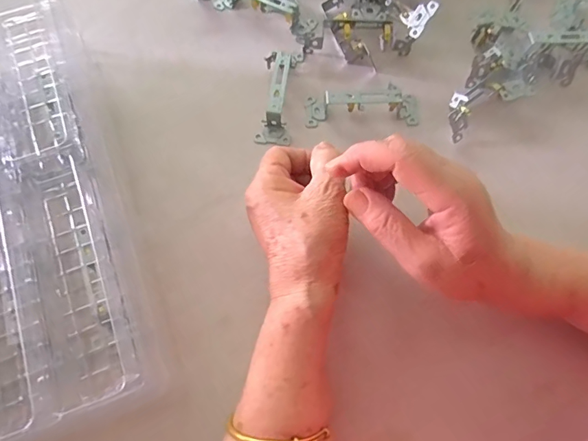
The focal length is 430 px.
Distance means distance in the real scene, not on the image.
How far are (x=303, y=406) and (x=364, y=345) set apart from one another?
0.271 feet

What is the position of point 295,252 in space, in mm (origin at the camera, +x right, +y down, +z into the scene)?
(1, 21, 278)

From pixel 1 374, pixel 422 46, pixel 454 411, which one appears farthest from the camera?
pixel 422 46

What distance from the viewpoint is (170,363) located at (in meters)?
0.322

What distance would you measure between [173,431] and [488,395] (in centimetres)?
23.3

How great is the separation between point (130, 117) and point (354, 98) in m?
0.203

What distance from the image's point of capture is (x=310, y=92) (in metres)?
0.412

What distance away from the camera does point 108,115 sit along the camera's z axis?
386 millimetres

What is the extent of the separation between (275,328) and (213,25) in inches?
12.69

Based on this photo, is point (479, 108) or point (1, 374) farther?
point (479, 108)

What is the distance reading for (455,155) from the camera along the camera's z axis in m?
0.397

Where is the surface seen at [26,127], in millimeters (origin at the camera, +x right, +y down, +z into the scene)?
(-206, -72, 332)

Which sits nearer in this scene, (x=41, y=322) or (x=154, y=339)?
(x=41, y=322)

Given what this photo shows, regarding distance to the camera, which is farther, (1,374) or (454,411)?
(454,411)

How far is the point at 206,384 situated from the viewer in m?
0.321

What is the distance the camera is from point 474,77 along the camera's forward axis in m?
0.406

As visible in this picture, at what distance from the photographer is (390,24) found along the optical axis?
41.0 centimetres

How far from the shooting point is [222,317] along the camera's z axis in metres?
0.339

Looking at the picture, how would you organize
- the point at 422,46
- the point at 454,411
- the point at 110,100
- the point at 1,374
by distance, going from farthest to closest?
the point at 422,46 > the point at 110,100 > the point at 454,411 > the point at 1,374

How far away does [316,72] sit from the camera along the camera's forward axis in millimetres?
420

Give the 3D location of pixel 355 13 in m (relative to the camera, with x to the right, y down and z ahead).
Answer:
(0.060, -0.203, 0.422)

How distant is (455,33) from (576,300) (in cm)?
29.0

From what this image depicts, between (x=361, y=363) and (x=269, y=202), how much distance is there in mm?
141
